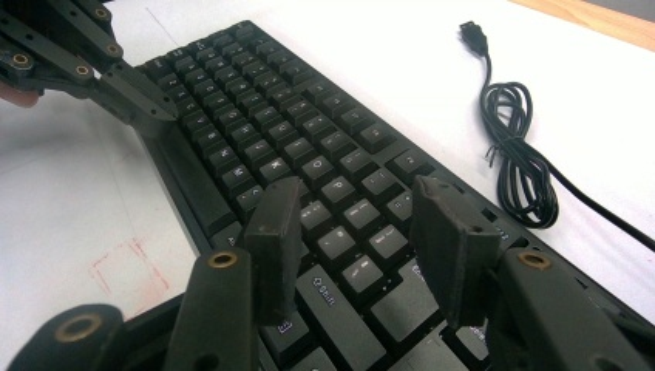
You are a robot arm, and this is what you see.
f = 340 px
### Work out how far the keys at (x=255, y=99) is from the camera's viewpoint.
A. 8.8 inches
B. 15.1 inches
A. 8.8 inches

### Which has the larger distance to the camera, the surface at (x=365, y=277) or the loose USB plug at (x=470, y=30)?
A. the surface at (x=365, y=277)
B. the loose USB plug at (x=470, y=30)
B. the loose USB plug at (x=470, y=30)

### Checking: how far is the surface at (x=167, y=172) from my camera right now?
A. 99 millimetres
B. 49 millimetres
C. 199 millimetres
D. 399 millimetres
C. 199 millimetres

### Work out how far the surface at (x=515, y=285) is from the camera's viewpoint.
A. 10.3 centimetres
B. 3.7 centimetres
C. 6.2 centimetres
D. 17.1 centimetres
C. 6.2 centimetres

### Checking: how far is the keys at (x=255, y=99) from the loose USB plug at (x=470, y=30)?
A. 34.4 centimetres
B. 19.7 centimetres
B. 19.7 centimetres

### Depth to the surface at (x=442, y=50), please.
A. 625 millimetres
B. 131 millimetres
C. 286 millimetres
C. 286 millimetres

